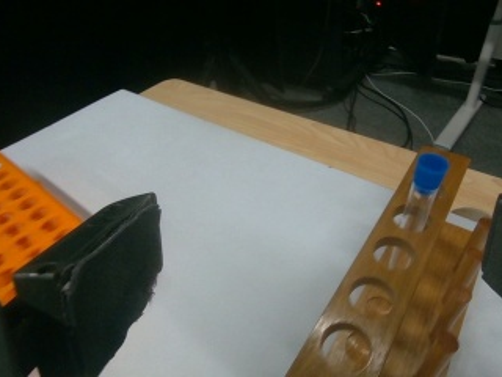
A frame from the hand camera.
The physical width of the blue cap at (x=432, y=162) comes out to 1.3 cm.
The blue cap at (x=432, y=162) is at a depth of 18.2 cm.
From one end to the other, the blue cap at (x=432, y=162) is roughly 2.0 cm.
